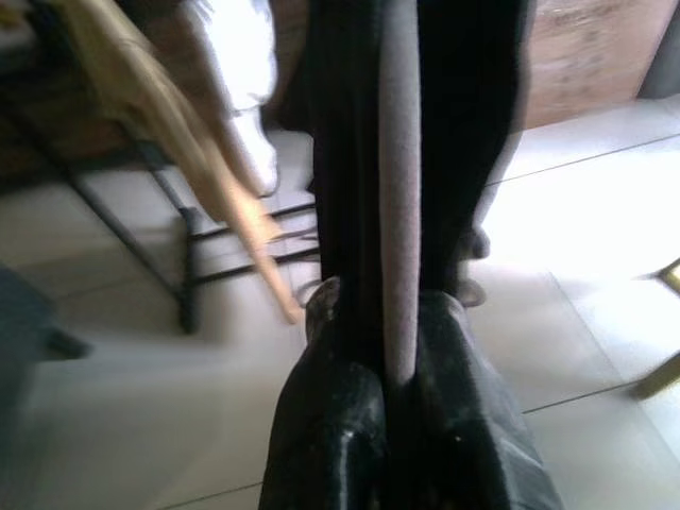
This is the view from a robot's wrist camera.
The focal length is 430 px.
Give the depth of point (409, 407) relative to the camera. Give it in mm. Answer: 63
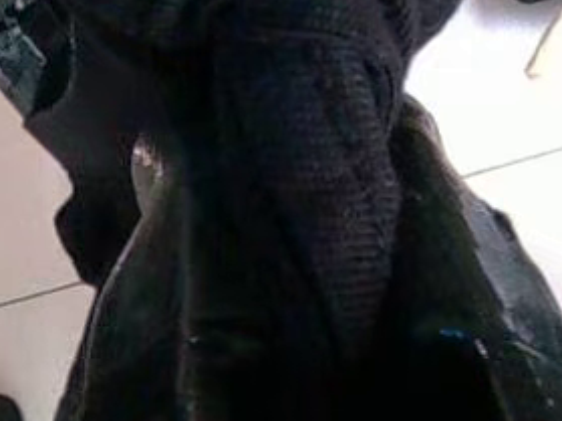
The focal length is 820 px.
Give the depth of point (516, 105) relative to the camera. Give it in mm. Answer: 1033
